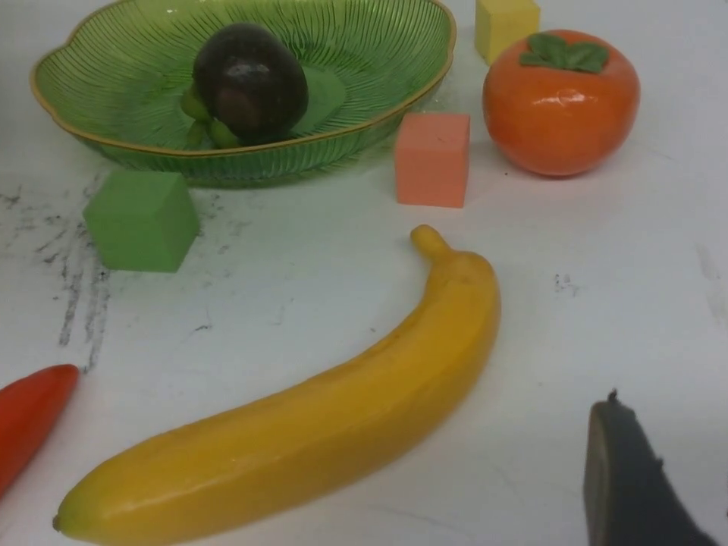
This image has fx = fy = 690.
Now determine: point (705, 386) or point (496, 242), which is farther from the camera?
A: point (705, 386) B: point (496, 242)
B: point (496, 242)
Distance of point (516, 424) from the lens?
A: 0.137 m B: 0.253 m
B: 0.253 m
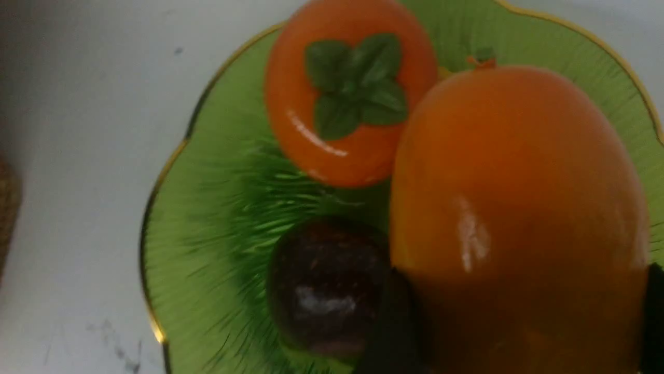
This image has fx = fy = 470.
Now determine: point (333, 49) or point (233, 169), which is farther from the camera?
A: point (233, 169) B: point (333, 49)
A: point (233, 169)
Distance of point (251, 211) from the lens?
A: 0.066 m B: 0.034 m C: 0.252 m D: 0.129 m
C: 0.252 m
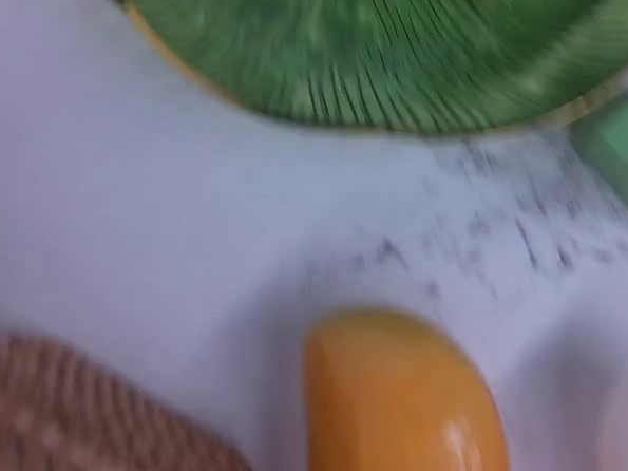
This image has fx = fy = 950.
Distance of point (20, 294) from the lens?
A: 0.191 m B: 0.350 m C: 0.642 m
B: 0.350 m
